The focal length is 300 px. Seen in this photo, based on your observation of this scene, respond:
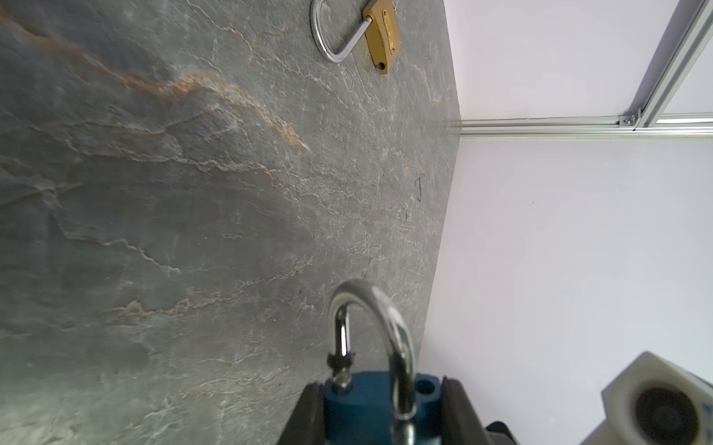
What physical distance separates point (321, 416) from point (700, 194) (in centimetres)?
86.7

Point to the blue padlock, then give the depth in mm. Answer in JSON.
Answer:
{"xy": [359, 412], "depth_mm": 84}

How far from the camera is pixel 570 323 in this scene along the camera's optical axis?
585 mm

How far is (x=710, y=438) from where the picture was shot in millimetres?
87

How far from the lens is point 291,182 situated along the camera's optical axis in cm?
22.3

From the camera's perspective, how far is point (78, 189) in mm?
121

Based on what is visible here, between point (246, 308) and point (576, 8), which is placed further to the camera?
point (576, 8)

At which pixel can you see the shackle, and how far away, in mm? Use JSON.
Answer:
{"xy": [387, 319], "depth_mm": 75}

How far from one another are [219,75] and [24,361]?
0.448 feet

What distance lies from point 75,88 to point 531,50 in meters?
0.702

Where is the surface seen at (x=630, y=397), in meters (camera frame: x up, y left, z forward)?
(-0.064, -0.107, 0.110)

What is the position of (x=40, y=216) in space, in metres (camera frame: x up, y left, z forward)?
(0.002, 0.109, 0.112)

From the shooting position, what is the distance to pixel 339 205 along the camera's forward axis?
0.931 ft

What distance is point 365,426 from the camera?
84 mm

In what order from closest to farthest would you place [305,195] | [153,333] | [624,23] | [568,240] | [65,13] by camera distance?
[65,13]
[153,333]
[305,195]
[624,23]
[568,240]

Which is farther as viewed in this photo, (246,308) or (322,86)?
(322,86)

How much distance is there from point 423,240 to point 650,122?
55.9 cm

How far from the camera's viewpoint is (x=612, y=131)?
0.654 meters

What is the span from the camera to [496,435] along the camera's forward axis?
139mm
